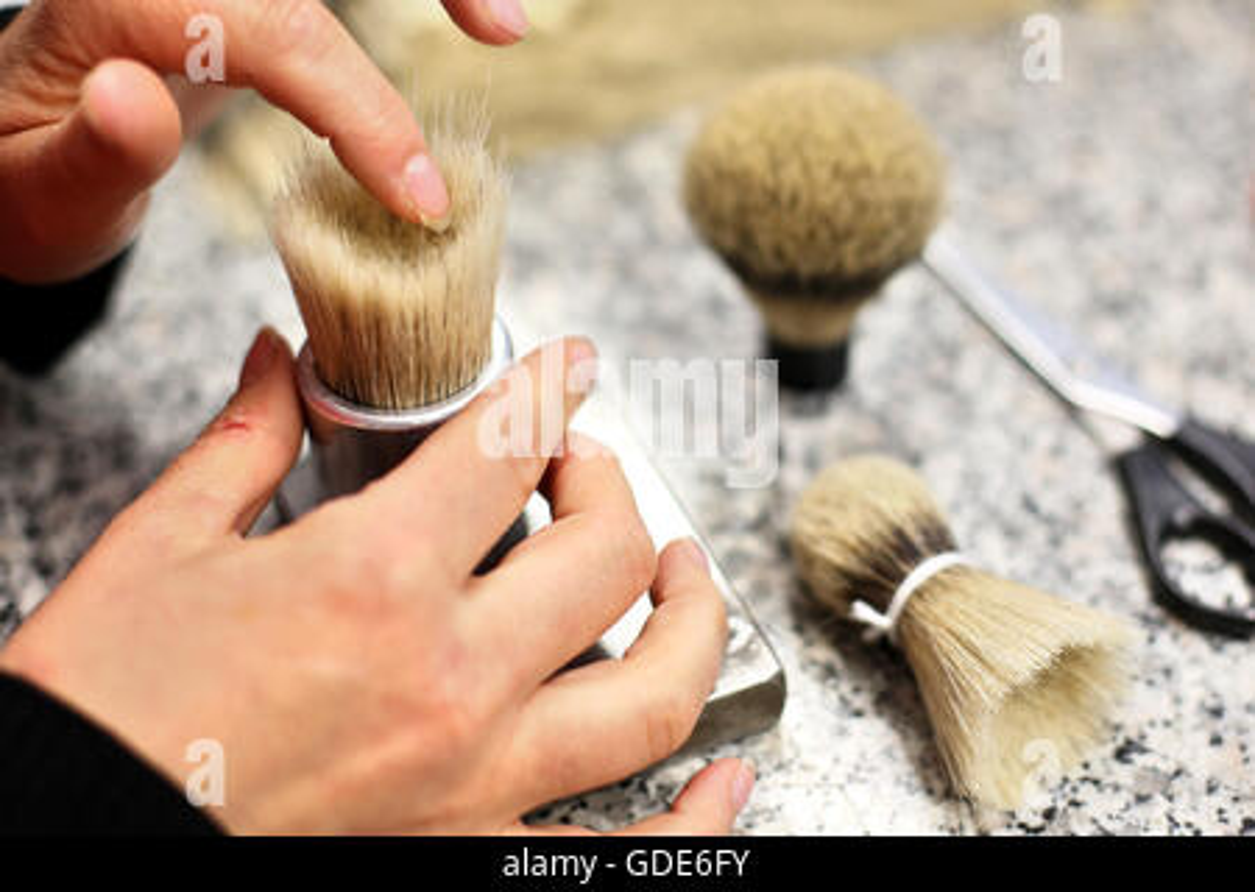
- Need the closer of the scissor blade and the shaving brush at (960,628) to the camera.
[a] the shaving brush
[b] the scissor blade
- [a]
